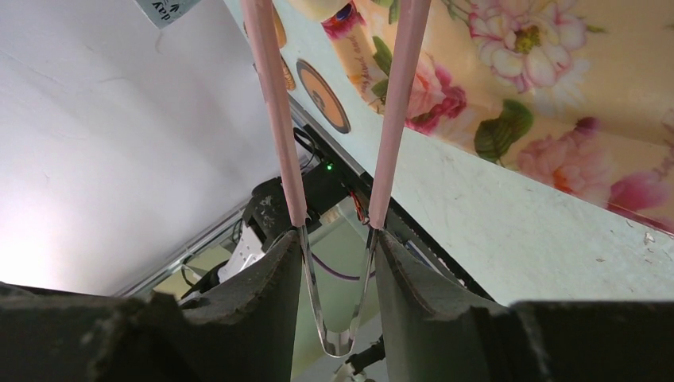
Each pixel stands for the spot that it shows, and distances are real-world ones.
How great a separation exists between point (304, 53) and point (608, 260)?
0.262 meters

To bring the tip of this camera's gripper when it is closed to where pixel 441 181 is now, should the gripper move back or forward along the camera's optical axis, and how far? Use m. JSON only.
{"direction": "forward", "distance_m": 0.069}

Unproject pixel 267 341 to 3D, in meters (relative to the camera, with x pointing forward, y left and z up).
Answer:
(0.077, 0.016, -0.034)

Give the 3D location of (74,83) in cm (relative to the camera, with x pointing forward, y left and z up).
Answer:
(52.4, 41.1, 16.8)

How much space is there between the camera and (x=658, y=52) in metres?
0.067

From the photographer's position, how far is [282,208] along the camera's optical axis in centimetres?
45.3

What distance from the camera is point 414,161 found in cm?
23.6

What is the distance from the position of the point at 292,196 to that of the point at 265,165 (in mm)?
725

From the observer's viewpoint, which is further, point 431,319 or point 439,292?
point 439,292

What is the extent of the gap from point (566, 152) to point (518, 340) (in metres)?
0.080

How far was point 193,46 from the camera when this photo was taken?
580 millimetres

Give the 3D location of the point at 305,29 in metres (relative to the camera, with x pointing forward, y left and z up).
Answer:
(0.257, 0.026, 0.123)

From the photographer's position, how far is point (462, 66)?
4.77 inches

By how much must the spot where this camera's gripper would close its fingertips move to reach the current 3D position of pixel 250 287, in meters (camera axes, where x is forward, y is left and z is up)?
(-0.067, 0.021, -0.005)

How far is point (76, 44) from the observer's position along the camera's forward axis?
0.496 m

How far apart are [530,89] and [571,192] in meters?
0.033

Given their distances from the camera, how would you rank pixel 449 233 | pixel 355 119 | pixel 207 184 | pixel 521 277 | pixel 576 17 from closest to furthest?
1. pixel 576 17
2. pixel 521 277
3. pixel 449 233
4. pixel 355 119
5. pixel 207 184

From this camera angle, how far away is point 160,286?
2.801ft

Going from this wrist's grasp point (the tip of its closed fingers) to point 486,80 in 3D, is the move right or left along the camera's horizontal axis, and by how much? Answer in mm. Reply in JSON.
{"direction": "right", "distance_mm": 50}

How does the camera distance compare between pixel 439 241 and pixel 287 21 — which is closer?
pixel 287 21

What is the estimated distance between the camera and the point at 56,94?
1.706 feet

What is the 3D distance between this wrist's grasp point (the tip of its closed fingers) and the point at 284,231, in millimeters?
307

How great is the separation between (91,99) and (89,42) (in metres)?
0.091

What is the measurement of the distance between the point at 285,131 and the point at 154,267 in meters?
0.884

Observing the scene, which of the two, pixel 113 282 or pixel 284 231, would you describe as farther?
pixel 113 282

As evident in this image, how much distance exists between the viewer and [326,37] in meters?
0.232

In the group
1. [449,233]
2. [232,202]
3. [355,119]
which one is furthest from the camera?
[232,202]
